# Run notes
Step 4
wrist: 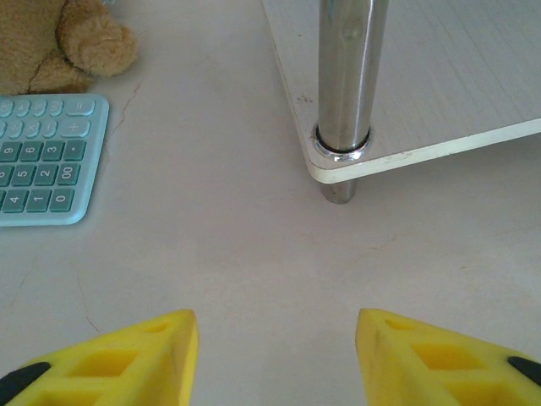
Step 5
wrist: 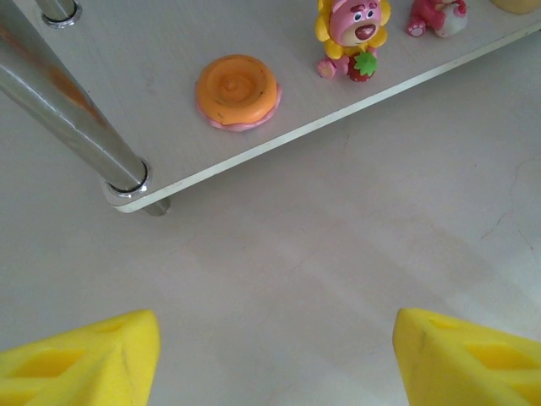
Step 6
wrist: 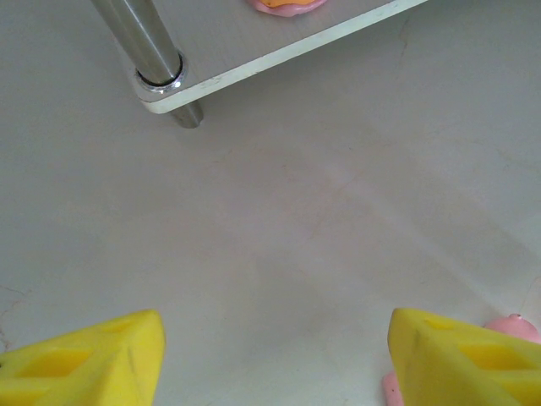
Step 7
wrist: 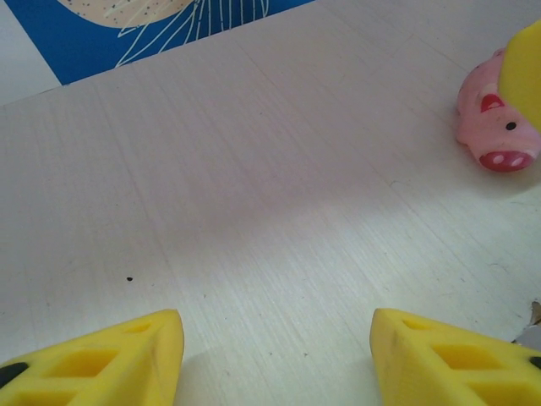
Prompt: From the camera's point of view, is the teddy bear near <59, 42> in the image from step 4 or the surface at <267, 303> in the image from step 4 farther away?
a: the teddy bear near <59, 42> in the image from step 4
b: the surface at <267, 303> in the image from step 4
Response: a: the teddy bear near <59, 42> in the image from step 4

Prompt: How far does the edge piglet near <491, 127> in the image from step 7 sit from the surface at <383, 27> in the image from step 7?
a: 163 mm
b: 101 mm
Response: b: 101 mm

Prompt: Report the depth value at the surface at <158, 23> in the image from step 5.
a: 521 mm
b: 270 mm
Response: b: 270 mm

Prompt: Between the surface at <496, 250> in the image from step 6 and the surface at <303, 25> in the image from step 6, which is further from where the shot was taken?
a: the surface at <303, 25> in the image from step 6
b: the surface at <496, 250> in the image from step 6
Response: b: the surface at <496, 250> in the image from step 6

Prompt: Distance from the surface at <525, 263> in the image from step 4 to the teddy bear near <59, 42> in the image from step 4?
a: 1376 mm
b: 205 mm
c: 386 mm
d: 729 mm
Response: c: 386 mm

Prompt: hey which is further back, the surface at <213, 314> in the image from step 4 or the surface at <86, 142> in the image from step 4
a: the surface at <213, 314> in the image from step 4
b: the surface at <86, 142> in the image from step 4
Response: b: the surface at <86, 142> in the image from step 4

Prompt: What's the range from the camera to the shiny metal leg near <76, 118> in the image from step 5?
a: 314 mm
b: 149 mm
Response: b: 149 mm

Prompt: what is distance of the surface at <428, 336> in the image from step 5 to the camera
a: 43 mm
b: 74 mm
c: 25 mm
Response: b: 74 mm

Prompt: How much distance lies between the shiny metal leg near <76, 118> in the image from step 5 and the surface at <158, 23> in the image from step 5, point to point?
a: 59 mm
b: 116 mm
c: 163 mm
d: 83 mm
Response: c: 163 mm

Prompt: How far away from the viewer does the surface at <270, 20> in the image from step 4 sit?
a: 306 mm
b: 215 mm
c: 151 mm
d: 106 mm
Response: b: 215 mm

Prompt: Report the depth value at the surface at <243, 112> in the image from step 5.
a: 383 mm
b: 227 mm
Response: b: 227 mm

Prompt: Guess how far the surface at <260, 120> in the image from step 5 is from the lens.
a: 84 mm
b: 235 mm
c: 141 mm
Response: b: 235 mm

